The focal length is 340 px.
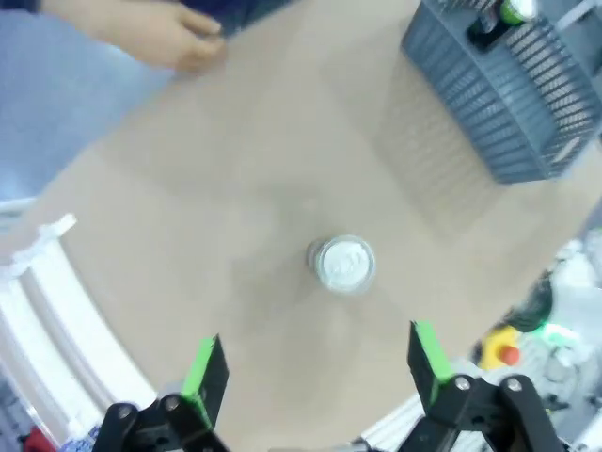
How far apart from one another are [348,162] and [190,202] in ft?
0.725

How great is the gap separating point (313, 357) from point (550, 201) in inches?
18.93

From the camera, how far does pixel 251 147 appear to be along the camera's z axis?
0.441 metres

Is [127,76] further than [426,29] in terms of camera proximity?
Yes

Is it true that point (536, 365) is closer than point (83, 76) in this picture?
Yes

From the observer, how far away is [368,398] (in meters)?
0.460

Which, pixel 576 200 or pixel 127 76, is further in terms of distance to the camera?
pixel 127 76

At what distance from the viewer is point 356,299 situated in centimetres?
45.7

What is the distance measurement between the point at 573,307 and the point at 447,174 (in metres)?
0.442

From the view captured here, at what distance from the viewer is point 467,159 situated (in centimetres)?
47.2

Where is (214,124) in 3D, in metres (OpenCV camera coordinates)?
(-0.128, -0.163, 0.436)

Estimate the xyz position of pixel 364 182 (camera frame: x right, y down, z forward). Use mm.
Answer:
(78, -84, 456)

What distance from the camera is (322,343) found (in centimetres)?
45.3

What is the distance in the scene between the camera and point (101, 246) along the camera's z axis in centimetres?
42.1

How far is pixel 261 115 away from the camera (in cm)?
44.2

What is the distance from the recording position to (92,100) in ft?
3.596

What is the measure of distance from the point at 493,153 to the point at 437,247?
16.6cm
